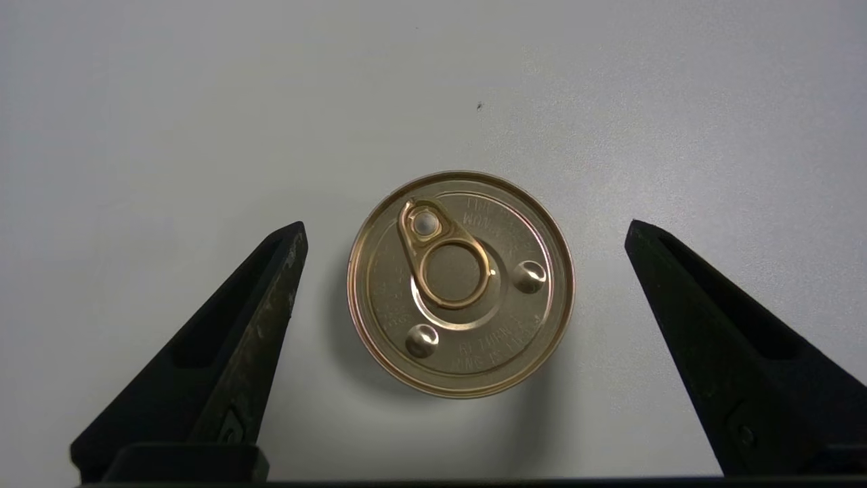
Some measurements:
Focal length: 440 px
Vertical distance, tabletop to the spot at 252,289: 7.3 centimeters.
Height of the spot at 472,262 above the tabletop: 3.3 centimeters.
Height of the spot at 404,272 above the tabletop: 3.4 centimeters.
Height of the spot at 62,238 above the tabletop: 0.0 centimeters.
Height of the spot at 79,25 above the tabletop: 0.0 centimeters.
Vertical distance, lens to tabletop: 16.3 centimeters.
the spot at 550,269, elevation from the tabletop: 3.3 centimeters.
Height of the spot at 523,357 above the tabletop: 3.4 centimeters.
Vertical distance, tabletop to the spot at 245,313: 7.9 centimeters.
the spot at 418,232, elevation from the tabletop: 3.4 centimeters.
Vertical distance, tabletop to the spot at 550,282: 3.4 centimeters.
